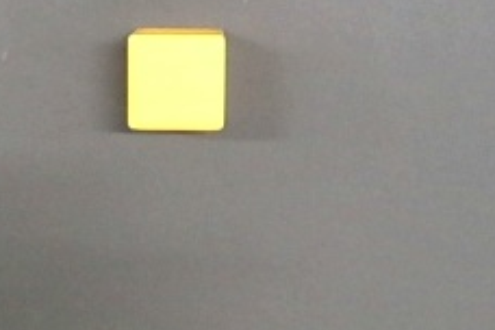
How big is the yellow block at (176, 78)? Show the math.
Actual size ≈ 5.3 cm
Opposite edges: (176, 29), (176, 131)
Size in the image = 131 - 29 = 102 px
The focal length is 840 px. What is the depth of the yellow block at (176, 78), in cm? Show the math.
Distance = focal length × actual size / size in the image = 840 × 5.3 / 102 = 43.6 cm
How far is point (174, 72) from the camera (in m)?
0.433
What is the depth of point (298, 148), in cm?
49.2
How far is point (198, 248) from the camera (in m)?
0.505
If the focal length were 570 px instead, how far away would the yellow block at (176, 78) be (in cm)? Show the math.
Distance = focal length × actual size / size in the image = 570 × 5.3 / 102 = 29.6 cm
